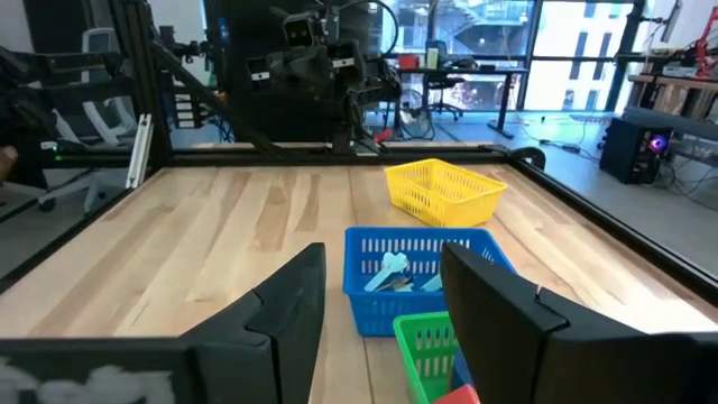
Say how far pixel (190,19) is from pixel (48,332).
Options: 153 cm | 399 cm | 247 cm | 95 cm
247 cm
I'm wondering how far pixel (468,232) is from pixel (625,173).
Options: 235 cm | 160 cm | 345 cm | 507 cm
345 cm
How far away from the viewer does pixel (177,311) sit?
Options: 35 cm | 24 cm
35 cm
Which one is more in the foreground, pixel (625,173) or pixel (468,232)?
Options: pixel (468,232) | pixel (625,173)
pixel (468,232)
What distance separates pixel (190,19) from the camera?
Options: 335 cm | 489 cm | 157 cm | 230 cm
230 cm
